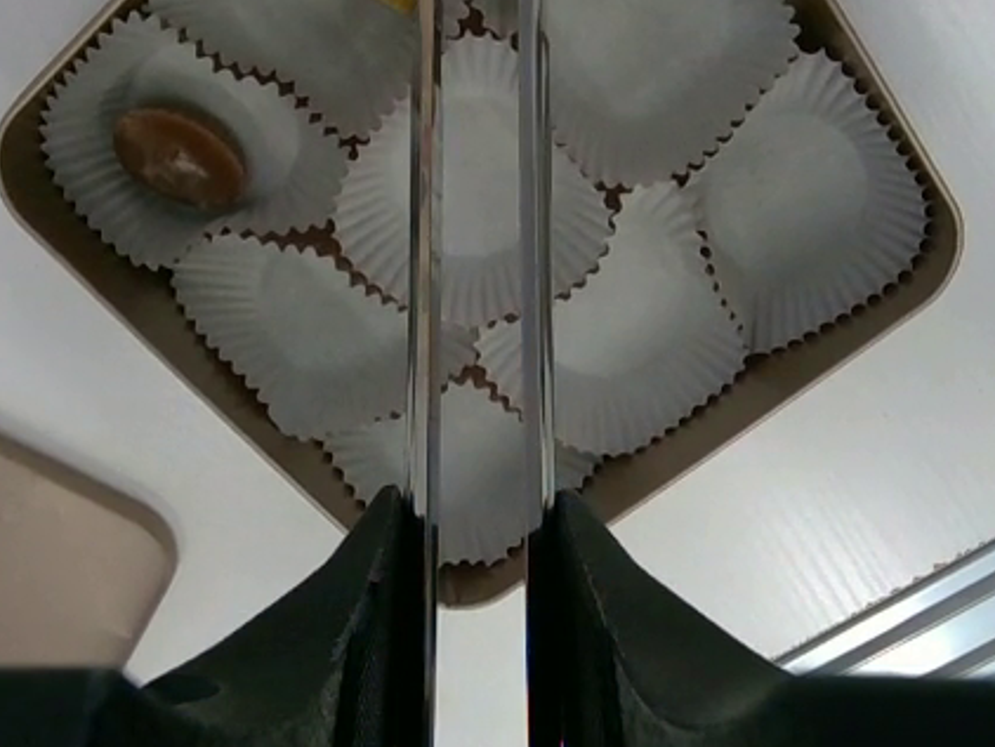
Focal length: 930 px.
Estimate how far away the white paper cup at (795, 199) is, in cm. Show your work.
Actual span ≈ 6.0 cm
Endpoints: (748, 120), (857, 302)
Span in the image = √((857 − 748)² + (302 − 120)²) = 212 px
Depth = focal length × actual span ÷ span in the image = 930 × 6.0 ÷ 212 = 26.3 cm
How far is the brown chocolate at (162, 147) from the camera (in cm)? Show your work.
Actual span ≈ 3.7 cm
Endpoints: (113, 131), (247, 176)
Span in the image = √((247 − 113)² + (176 − 131)²) = 141 px
Depth = focal length × actual span ÷ span in the image = 930 × 3.7 ÷ 141 = 24.4 cm
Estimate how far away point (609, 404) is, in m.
0.294
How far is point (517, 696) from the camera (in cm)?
36.6
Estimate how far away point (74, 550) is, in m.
0.331
